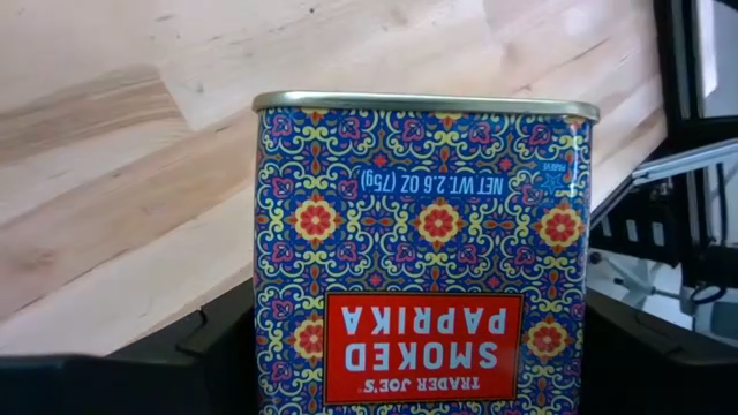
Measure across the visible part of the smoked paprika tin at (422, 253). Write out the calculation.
Physical span ≈ 6.1 cm
Edges: (255, 252), (584, 255)
Span in pixels = √((584 − 255)² + (255 − 252)²) = 329 px
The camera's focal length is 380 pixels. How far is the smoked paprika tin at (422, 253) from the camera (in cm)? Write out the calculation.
Depth = focal length × physical span ÷ span in pixels = 380 × 6.1 ÷ 329 = 7.0 cm
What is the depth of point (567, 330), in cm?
7.0
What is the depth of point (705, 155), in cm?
47.9
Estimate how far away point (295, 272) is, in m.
0.067
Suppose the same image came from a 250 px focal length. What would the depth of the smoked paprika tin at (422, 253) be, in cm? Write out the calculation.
Depth = focal length × physical span ÷ span in pixels = 250 × 6.1 ÷ 329 = 4.6 cm
